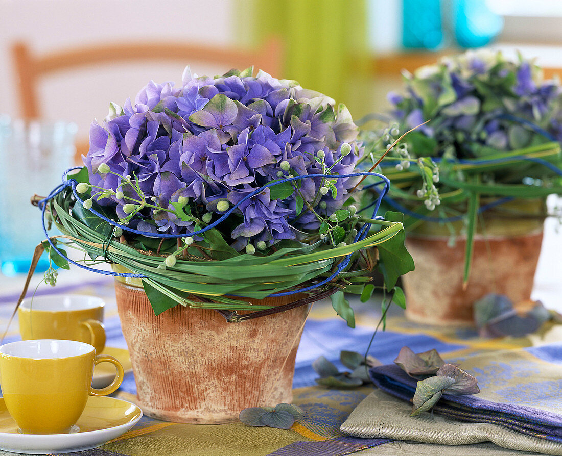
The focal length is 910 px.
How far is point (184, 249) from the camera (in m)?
0.586
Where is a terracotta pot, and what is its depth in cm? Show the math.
Location: (208, 358)
Opposite edges: (129, 349), (294, 366)
Apparent size = sqrt((294 - 129)^2 + (366 - 349)^2) = 166 px
Actual size ≈ 11.5 cm
Depth = focal length * actual size / apparent size = 910 * 11.5 / 166 = 63.0 cm
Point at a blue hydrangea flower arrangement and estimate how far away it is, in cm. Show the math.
Location: (228, 197)
Opposite edges: (65, 177), (399, 219)
Apparent size = sqrt((399 - 65)^2 + (219 - 177)^2) = 337 px
Actual size ≈ 22.2 cm
Depth = focal length * actual size / apparent size = 910 * 22.2 / 337 = 59.9 cm
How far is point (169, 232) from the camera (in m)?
0.613
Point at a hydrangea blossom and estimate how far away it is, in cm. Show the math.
Location: (225, 153)
Opposite edges: (88, 153), (359, 156)
Apparent size = sqrt((359 - 88)^2 + (156 - 153)^2) = 271 px
Actual size ≈ 17.9 cm
Depth = focal length * actual size / apparent size = 910 * 17.9 / 271 = 60.1 cm
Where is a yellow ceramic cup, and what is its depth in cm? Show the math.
Location: (63, 319)
Opposite edges: (17, 313), (102, 324)
Apparent size = sqrt((102 - 17)^2 + (324 - 313)^2) = 86 px
Actual size ≈ 6.7 cm
Depth = focal length * actual size / apparent size = 910 * 6.7 / 86 = 70.9 cm
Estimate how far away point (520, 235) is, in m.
0.919
